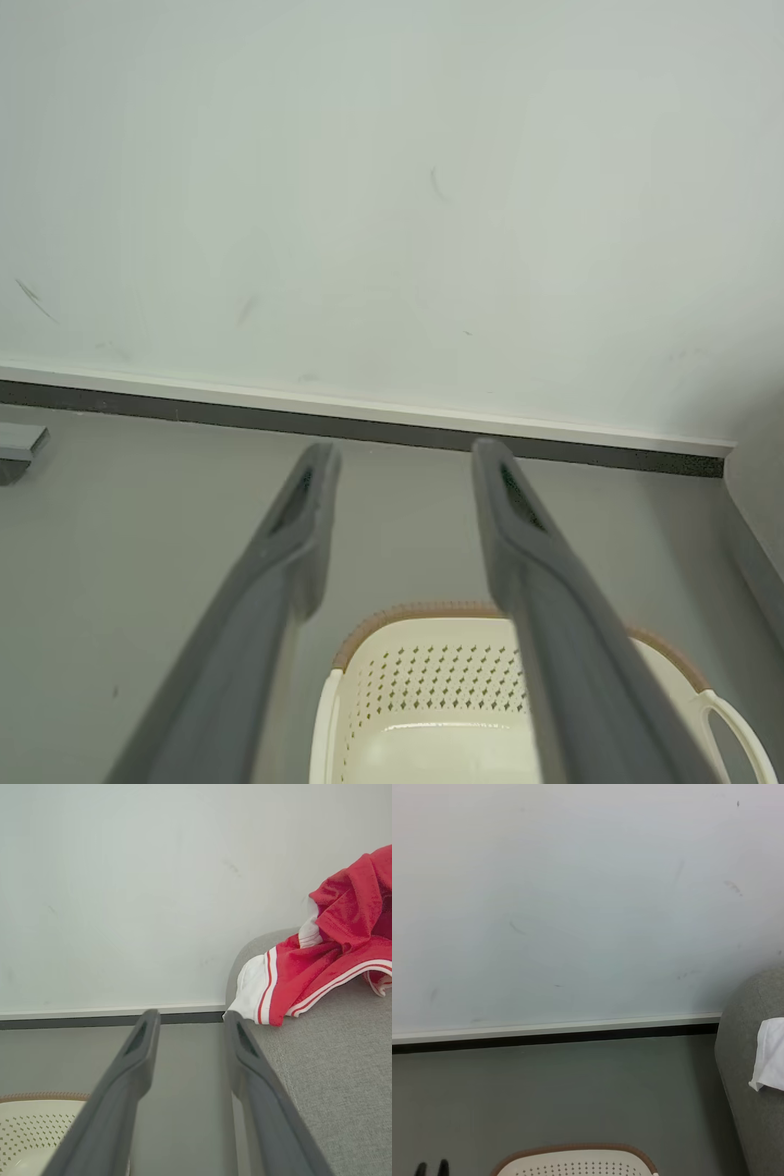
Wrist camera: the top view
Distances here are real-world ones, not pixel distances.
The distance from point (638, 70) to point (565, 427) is 44.5cm.
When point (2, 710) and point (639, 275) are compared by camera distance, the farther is point (639, 275).
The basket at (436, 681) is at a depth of 46.7cm.
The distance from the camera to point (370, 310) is 67.5cm.
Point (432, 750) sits 47.1cm from the camera.
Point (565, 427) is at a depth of 77.9cm.
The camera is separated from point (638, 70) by 52.1cm.
